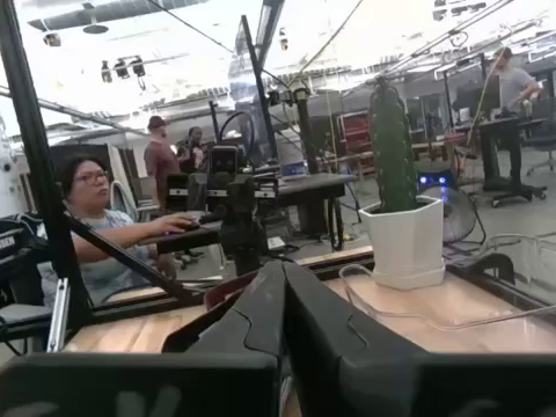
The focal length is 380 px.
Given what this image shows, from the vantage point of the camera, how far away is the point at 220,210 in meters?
0.62

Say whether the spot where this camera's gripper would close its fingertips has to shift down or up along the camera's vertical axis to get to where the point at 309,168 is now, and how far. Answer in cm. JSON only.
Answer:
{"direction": "up", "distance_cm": 19.7}

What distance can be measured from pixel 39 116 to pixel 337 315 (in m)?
0.80

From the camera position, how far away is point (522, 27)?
4.46 metres

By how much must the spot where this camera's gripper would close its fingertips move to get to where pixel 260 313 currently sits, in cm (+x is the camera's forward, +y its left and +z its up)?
(-3.7, 0.5, -0.1)

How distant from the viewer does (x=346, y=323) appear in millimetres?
70

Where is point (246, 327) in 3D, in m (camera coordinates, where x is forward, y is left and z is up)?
(0.067, 0.006, -0.021)

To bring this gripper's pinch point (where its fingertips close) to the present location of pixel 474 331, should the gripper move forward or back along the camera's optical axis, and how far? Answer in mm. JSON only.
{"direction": "forward", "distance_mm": 396}

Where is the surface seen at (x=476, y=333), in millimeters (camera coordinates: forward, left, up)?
(501, -253, -159)

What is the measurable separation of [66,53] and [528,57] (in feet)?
16.95

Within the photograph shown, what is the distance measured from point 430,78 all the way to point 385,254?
458.5 cm

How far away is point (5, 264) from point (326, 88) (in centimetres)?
416.0

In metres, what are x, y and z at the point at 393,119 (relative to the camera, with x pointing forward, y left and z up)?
(0.664, -0.195, 0.152)

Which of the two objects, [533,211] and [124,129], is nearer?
[533,211]

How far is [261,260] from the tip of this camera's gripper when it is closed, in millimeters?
671

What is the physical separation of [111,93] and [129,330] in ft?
13.97

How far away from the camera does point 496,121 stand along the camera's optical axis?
173.08 inches

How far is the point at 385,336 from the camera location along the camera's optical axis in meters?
0.07

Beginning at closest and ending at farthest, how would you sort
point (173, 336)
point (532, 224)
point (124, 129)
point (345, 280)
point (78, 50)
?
point (173, 336), point (345, 280), point (532, 224), point (78, 50), point (124, 129)

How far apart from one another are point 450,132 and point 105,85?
13.514ft

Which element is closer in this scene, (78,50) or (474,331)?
(474,331)

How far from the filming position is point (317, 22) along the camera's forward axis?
3958 mm

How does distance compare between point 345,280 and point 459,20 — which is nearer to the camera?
point 345,280

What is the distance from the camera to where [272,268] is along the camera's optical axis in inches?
3.95

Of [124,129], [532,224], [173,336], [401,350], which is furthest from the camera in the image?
[124,129]

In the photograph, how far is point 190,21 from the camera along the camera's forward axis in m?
3.87

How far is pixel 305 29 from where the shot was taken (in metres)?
3.94
